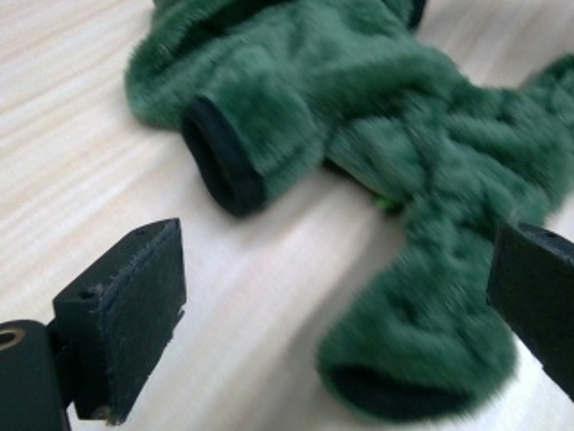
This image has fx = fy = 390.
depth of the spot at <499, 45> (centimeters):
26.0
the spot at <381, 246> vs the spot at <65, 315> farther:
spot at <381, 246>
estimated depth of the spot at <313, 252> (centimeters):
16.7
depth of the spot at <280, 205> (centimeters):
17.9
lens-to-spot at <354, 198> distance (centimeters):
18.4
